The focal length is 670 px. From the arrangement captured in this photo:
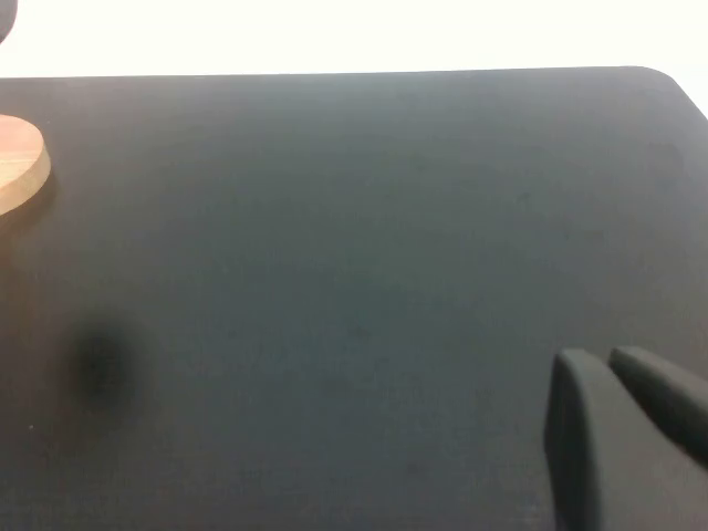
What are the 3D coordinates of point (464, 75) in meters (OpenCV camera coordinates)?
(0.105, -0.174, 0.591)

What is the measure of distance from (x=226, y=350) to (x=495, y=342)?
136 mm

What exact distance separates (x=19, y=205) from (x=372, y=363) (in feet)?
0.876

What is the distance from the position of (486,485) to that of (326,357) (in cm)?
9.7

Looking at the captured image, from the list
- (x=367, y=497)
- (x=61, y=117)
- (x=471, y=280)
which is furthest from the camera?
(x=61, y=117)

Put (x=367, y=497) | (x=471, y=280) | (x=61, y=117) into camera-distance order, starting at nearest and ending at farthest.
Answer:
1. (x=367, y=497)
2. (x=471, y=280)
3. (x=61, y=117)

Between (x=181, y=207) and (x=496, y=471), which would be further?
(x=181, y=207)

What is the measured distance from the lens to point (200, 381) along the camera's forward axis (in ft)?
1.047

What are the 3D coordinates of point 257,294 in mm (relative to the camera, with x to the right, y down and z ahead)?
(-48, 12, 367)

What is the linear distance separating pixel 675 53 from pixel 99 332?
0.559m

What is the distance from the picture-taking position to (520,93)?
0.562 meters

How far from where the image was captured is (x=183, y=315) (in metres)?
0.355

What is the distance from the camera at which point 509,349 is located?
33.6 centimetres

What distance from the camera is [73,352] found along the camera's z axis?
1.097 feet

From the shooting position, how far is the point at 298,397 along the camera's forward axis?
31.1cm

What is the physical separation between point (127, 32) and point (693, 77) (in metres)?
0.517

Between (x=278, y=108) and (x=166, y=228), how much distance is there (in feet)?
0.573

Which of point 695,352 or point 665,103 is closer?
point 695,352

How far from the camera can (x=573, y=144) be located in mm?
494

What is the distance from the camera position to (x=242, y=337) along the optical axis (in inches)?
13.46

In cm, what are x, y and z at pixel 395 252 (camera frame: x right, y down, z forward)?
(3.0, -1.2, 39.7)

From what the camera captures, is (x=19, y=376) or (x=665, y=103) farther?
(x=665, y=103)

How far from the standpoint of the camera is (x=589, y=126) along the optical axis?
51.6cm
